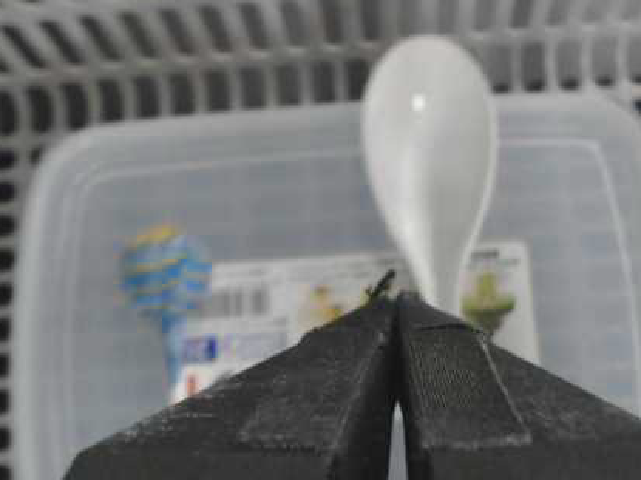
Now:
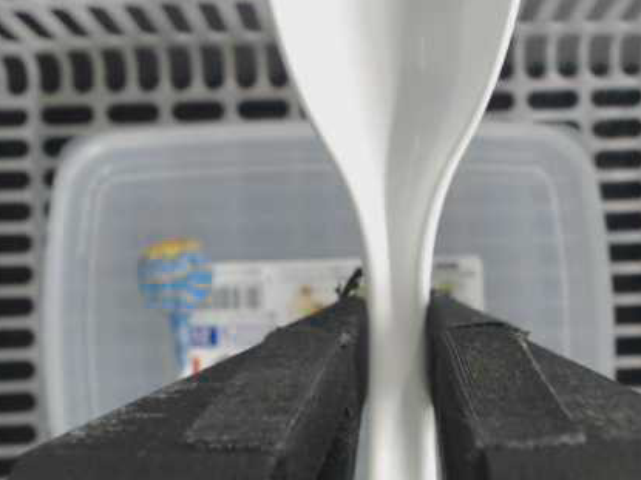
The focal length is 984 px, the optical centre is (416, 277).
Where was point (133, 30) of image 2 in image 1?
[128, 43]
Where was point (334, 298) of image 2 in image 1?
[361, 300]
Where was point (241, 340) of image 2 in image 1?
[246, 351]
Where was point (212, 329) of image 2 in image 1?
[210, 340]
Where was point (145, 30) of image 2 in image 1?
[141, 43]
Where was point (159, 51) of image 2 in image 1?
[157, 69]
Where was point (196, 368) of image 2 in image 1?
[192, 385]
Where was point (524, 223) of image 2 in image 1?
[572, 205]
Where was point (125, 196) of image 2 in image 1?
[112, 195]
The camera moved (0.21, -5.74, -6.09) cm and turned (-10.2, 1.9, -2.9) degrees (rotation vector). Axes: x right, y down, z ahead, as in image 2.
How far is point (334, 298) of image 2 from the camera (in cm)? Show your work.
In image 1: (361, 300)
Lens distortion: small
Corrected for the turn = (361, 300) rotated by (10.2, -1.9, 2.9) degrees = (331, 120)
Shift in y = 120 - 298 = -178 px
Pixels from centre = 120 - 277 = -157 px
Depth = (focal length · move down - pixels from centre · move ahead) / shift = (984 · (-5.74) - (-157) · (-6.09)) / (-178) = (-5648.16 - 956.13) / (-178) = -6604.29 / (-178) = 37.1 cm
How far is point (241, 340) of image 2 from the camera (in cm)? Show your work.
In image 1: (246, 351)
Lens distortion: small
Corrected for the turn = (246, 351) rotated by (10.2, -1.9, 2.9) degrees = (212, 166)
Shift in y = 166 - 340 = -174 px
Pixels from centre = 166 - 277 = -111 px
Depth = (focal length · move down - pixels from centre · move ahead) / shift = (984 · (-5.74) - (-111) · (-6.09)) / (-174) = (-5648.16 - 675.99) / (-174) = -6324.15 / (-174) = 36.3 cm
